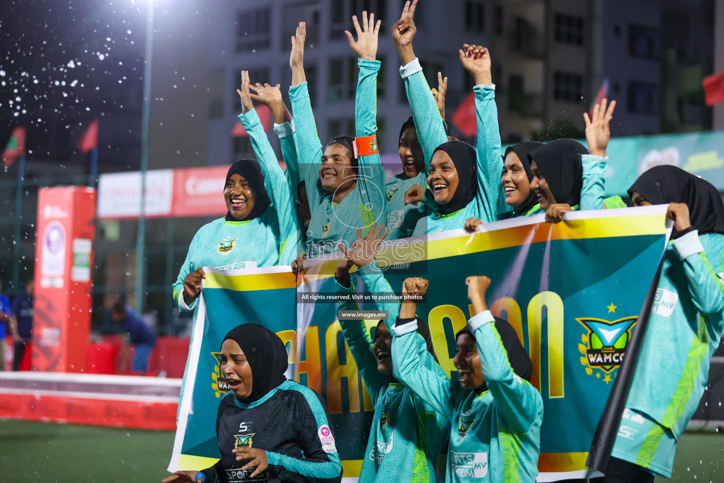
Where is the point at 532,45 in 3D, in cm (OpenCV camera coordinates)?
(621, -713, 2564)

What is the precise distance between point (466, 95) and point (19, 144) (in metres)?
15.0

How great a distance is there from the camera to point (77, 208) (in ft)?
37.3

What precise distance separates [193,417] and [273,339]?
1.16 metres

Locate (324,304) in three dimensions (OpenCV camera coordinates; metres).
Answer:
(-0.19, 0.32, 3.58)

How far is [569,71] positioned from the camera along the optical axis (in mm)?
25109

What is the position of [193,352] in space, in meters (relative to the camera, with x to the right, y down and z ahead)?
(-0.93, 0.61, 3.91)

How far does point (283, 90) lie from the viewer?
25094 mm

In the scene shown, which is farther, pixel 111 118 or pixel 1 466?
pixel 111 118

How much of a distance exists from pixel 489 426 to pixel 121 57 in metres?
9.17

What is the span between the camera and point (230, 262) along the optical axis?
157 inches

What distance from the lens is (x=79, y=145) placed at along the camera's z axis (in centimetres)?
2169

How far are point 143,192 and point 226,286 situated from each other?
9.76m

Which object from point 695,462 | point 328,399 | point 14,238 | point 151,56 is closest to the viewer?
point 328,399

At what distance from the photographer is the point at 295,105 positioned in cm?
399

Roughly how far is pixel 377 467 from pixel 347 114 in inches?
889

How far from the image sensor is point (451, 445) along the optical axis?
2664mm

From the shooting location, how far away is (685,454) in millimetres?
5770

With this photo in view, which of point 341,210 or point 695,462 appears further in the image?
point 695,462

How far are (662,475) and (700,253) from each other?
821 mm

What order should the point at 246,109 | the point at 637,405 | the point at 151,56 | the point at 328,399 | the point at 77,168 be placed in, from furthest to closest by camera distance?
1. the point at 77,168
2. the point at 151,56
3. the point at 246,109
4. the point at 328,399
5. the point at 637,405

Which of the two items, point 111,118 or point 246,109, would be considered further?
point 111,118

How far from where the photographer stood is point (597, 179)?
2.78 meters
